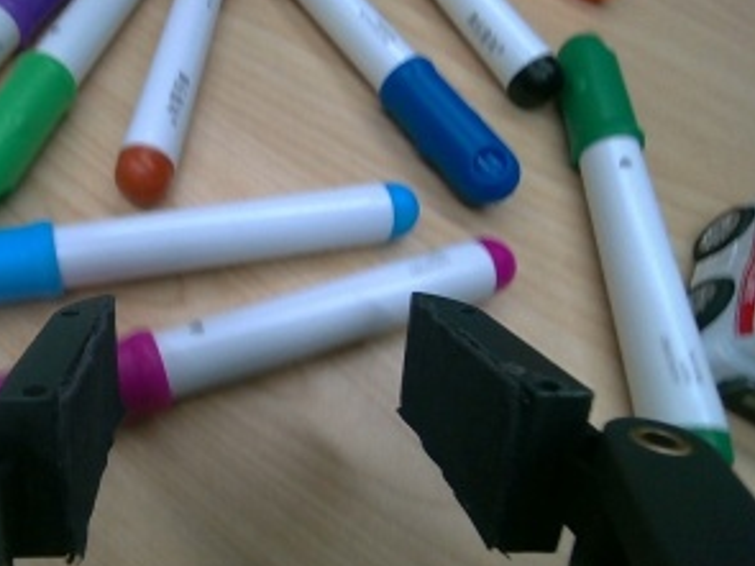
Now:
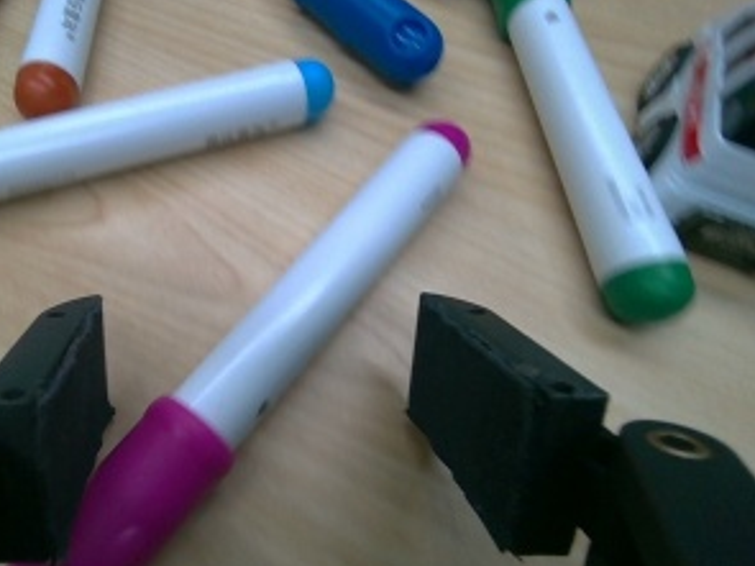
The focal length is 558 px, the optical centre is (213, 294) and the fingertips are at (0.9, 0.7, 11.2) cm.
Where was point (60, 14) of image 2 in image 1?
[166, 98]
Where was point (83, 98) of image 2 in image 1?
[176, 177]
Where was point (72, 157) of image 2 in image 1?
[168, 249]
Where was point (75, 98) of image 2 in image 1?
[170, 179]
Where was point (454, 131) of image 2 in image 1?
[500, 248]
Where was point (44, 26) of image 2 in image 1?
[149, 109]
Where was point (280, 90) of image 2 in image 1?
[369, 213]
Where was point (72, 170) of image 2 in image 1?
[170, 265]
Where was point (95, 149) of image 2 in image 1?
[191, 244]
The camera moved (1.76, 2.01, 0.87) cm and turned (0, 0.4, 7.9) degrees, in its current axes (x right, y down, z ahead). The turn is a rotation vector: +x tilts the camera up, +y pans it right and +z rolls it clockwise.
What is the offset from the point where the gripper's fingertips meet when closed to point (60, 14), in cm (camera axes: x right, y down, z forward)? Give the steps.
Match in image 1: (166, 98)
Lens distortion: small
Without the rotation = (166, 98) rotated by (0, -0.4, -7.9) degrees = (136, 106)
Disparity in y = 106 - 14 = 92 px
Pixels from centre = 106 - 294 = -188 px
Depth = (focal length * move down - pixels from centre * move ahead) / disparity = (558 * 2.01 - (-188) * 0.87) / 92 = (1121.58 - (-163.56)) / 92 = 1285.14 / 92 = 14.0 cm
Right of the camera = (x - centre x) * depth / focal length = (60 - 213) * 14.0 / 558 = -3.8 cm
Down from the camera = (y - centre y) * depth / focal length = (14 - 294) * 14.0 / 558 = -7.0 cm
Offset = (right, down, depth) - fingertips = (-3.8, -7.0, 14.0) - (0.9, 0.7, 11.2) = (-4.7, -7.7, 2.8) cm
Between the fingers? no
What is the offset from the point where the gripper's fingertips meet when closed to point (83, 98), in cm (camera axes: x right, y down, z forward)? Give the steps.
Match in image 1: (176, 177)
Lens distortion: small
Without the rotation = (176, 177) rotated by (0, -0.4, -7.9) degrees = (156, 183)
Disparity in y = 183 - 98 = 85 px
Pixels from centre = 183 - 294 = -111 px
Depth = (focal length * move down - pixels from centre * move ahead) / disparity = (558 * 2.01 - (-111) * 0.87) / 85 = (1121.58 - (-96.57)) / 85 = 1218.15 / 85 = 14.3 cm
Right of the camera = (x - centre x) * depth / focal length = (83 - 213) * 14.3 / 558 = -3.3 cm
Down from the camera = (y - centre y) * depth / focal length = (98 - 294) * 14.3 / 558 = -5.0 cm
Offset = (right, down, depth) - fingertips = (-3.3, -5.0, 14.3) - (0.9, 0.7, 11.2) = (-4.2, -5.7, 3.1) cm
Between the fingers? no
